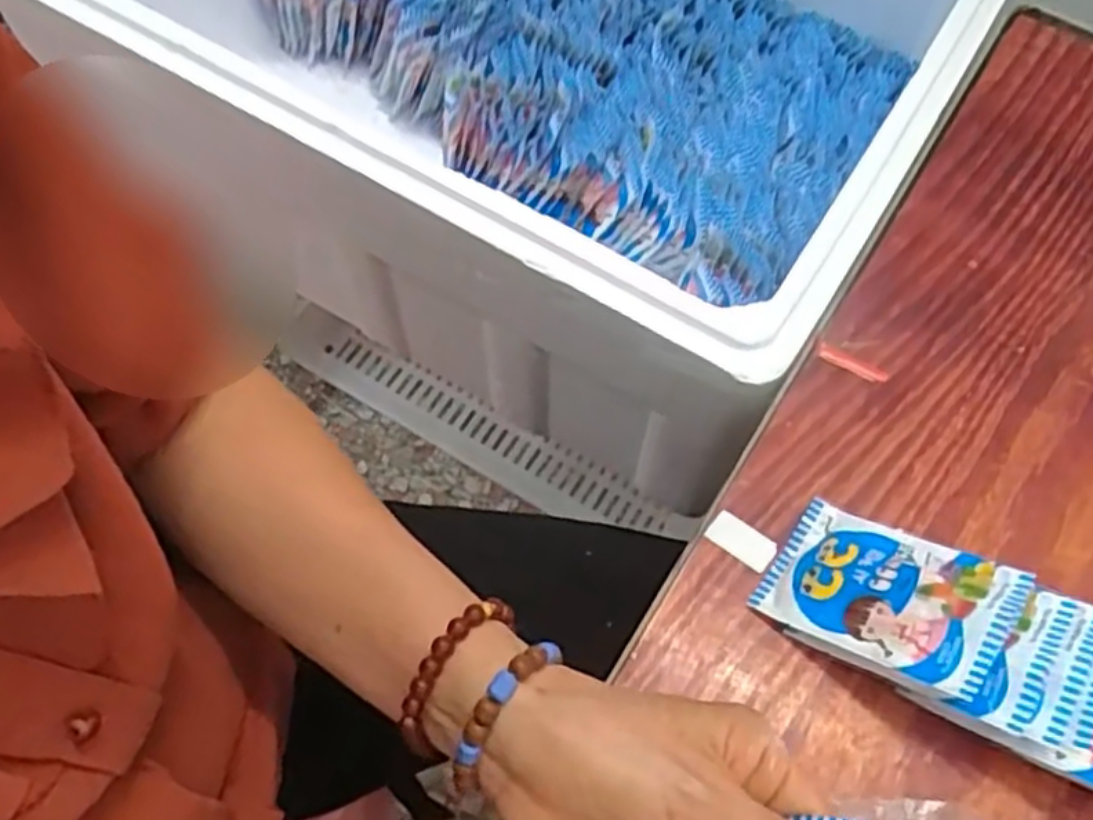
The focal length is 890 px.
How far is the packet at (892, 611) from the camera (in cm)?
39.5
